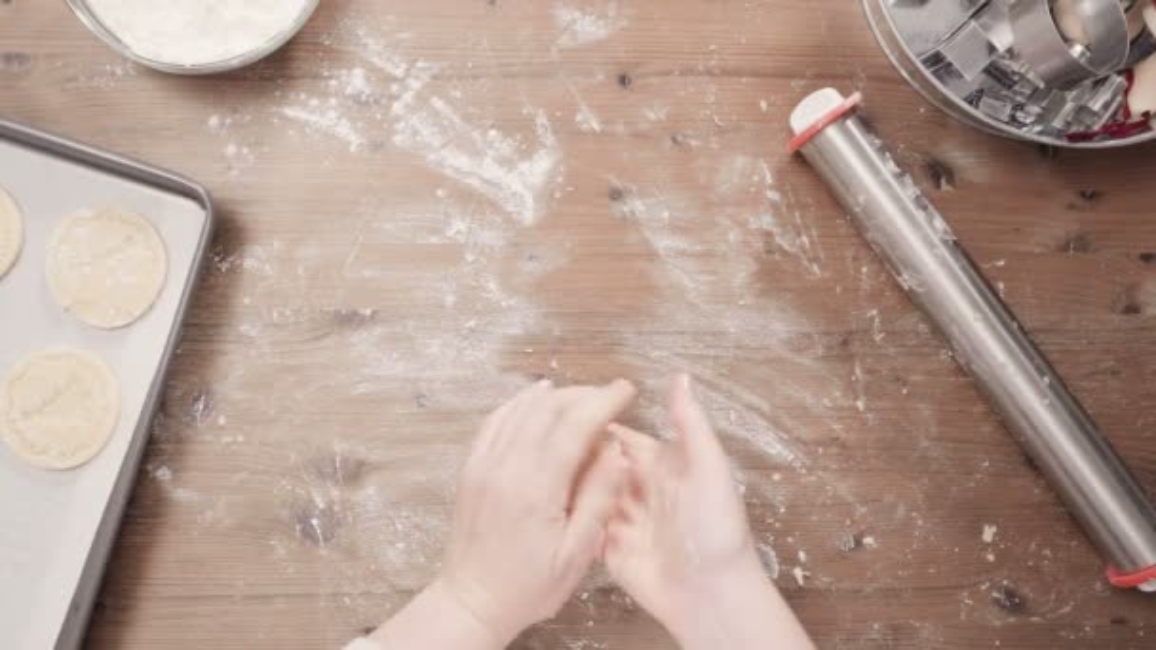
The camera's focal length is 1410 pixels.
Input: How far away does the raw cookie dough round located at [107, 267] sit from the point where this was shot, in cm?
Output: Maybe 105.7 cm.
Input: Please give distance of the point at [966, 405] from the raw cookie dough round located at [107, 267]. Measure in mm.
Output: I get 669 mm.
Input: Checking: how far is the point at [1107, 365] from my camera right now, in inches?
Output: 43.9 in, roughly.
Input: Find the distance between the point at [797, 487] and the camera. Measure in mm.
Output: 1094 mm from the camera.
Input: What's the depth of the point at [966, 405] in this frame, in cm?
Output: I'd estimate 110.6 cm.
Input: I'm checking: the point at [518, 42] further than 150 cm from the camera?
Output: no
